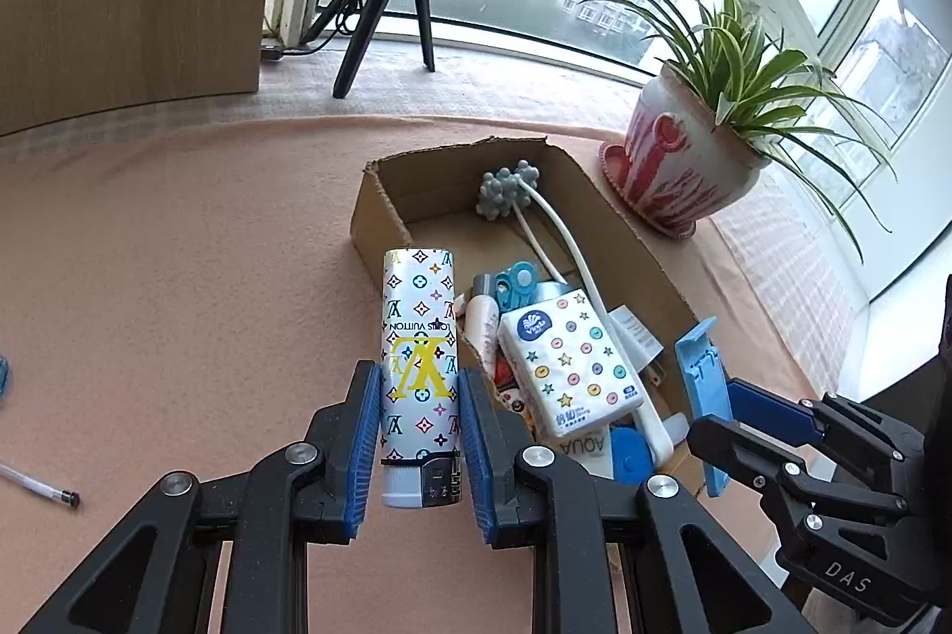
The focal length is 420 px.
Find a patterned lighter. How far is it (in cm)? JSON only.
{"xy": [418, 440], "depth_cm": 10.7}
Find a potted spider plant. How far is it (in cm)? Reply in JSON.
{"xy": [726, 108], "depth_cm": 18.7}
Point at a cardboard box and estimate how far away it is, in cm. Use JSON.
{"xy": [418, 199], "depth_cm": 27.8}
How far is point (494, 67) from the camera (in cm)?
51.6
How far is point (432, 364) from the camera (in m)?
0.11
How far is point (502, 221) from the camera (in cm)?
32.0
